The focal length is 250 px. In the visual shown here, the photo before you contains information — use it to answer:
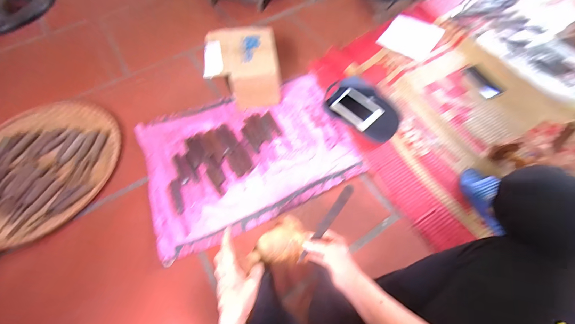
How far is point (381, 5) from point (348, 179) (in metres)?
0.863

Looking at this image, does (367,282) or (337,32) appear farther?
(337,32)

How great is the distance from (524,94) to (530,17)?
0.447 metres

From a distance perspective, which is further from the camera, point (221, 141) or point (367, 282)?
point (221, 141)

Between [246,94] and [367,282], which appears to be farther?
[246,94]

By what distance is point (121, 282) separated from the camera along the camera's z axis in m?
0.647

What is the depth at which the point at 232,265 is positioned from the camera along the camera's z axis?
0.441 m

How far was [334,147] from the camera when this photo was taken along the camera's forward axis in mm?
795

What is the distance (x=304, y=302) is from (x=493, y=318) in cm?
36.6

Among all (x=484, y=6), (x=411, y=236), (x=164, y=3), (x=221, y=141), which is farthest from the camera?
(x=164, y=3)

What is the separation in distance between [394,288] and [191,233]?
0.523 meters

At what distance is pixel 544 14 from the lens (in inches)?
40.53

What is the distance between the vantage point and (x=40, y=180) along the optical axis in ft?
2.475

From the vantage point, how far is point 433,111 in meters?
0.856

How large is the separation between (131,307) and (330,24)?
129.1cm

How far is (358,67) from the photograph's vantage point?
941 millimetres

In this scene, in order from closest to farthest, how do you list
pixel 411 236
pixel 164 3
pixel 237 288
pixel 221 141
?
pixel 237 288 → pixel 411 236 → pixel 221 141 → pixel 164 3

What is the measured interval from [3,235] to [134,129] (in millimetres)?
441

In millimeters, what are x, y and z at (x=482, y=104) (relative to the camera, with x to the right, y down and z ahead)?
(676, -199, 850)

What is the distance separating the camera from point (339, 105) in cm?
84.8

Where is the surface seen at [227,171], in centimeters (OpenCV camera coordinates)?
(-18.9, 3.0, 77.0)

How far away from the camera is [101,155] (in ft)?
2.640

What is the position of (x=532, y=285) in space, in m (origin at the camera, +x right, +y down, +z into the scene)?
(0.356, 0.180, 0.356)
